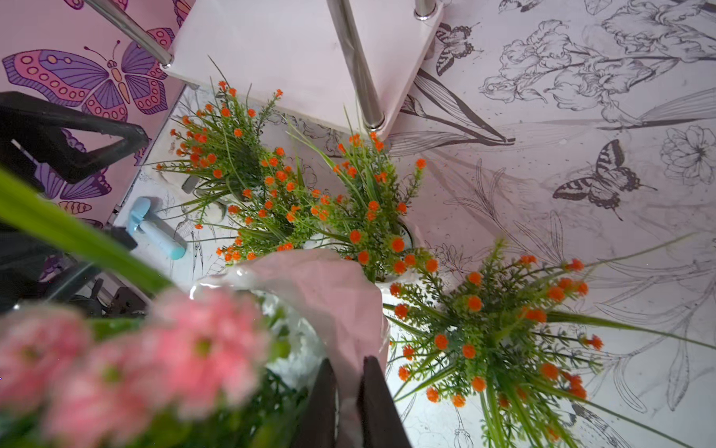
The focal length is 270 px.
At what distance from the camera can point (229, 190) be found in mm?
284

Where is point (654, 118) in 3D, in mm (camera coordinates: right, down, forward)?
(334, -111, 314)

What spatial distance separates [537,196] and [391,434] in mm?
346

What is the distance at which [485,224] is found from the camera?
339mm

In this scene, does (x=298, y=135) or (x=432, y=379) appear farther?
(x=298, y=135)

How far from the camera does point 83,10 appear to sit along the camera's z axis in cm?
46.6

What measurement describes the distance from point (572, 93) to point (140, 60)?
0.796 meters

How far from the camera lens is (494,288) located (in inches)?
7.61

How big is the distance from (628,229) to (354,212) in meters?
0.300

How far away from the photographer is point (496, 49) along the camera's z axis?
388 mm

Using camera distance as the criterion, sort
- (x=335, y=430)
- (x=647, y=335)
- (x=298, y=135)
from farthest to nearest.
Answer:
1. (x=298, y=135)
2. (x=647, y=335)
3. (x=335, y=430)

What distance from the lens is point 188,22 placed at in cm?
51.9

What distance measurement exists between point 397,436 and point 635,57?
48.2 centimetres

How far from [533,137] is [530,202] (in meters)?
0.081

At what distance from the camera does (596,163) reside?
0.320m

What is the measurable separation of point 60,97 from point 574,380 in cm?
80.9

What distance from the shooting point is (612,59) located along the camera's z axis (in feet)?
1.119

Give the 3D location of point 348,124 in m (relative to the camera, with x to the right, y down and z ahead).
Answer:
(-0.013, -0.123, 0.352)

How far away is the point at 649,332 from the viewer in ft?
0.899

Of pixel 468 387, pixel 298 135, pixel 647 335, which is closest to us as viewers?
pixel 468 387

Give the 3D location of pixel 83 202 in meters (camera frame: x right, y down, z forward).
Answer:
(-0.603, -0.043, 0.563)

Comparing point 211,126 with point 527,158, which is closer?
point 211,126

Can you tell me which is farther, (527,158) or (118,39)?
(118,39)
